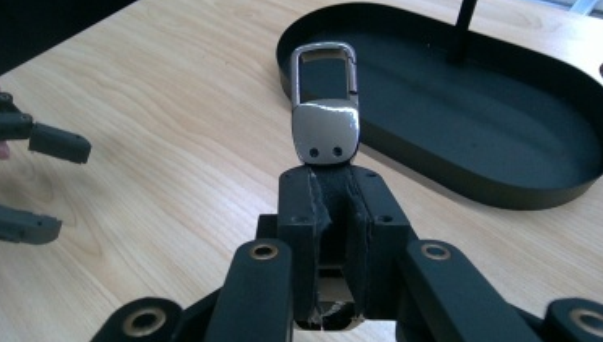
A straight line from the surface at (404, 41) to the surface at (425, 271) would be 36 centimeters long.
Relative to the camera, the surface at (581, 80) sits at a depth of 29 centimeters.
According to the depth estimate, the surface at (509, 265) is 23 centimeters from the camera.
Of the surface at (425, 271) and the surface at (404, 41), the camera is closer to the surface at (425, 271).
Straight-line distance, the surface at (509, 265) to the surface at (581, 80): 17 centimeters.
